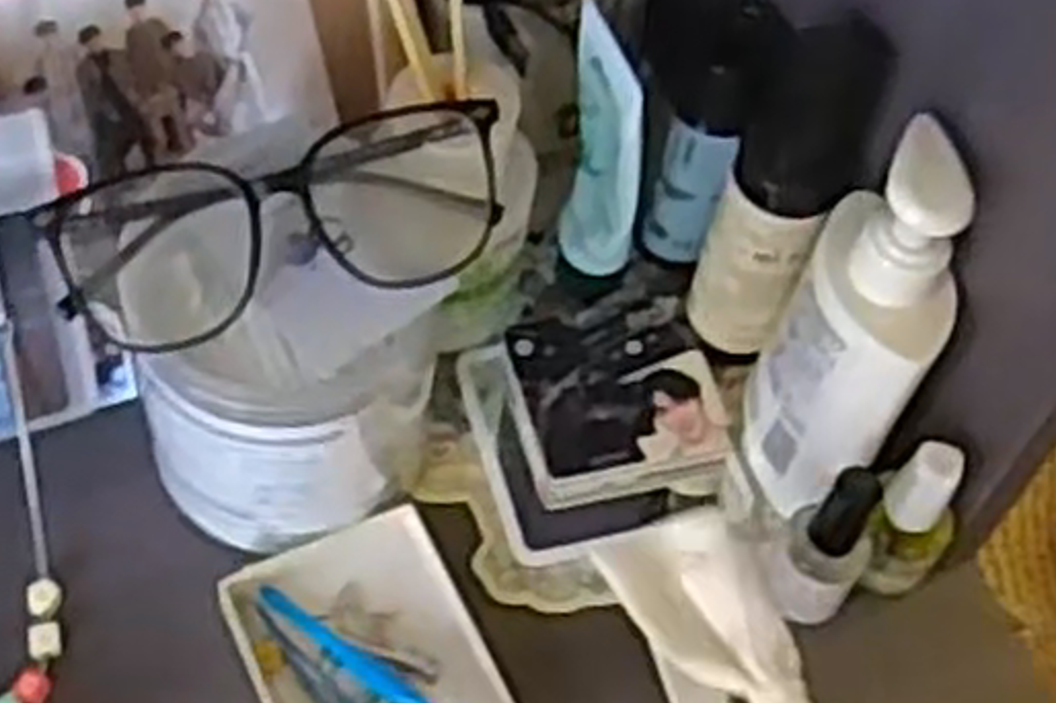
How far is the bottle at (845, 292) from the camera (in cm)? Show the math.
Edges: (955, 143), (772, 511)
True span ≈ 13.3 cm
Apparent span = √((955 − 772)² + (511 − 143)²) = 411 px
Focal length ≈ 1620 px
Depth = focal length × true span ÷ apparent span = 1620 × 13.3 ÷ 411 = 52.4 cm
